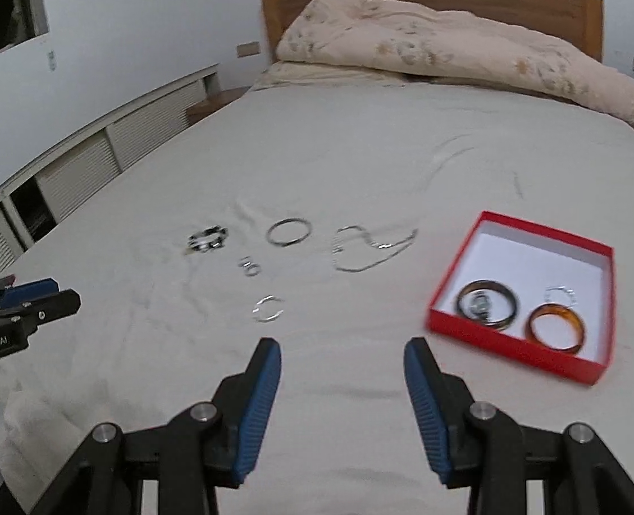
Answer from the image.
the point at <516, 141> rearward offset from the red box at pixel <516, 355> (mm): 414
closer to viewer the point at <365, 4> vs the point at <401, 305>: point at <401, 305>
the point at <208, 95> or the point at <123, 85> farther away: point at <208, 95>
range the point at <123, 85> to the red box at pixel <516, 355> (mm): 1892
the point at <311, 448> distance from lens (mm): 276
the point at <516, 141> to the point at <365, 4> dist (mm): 1205
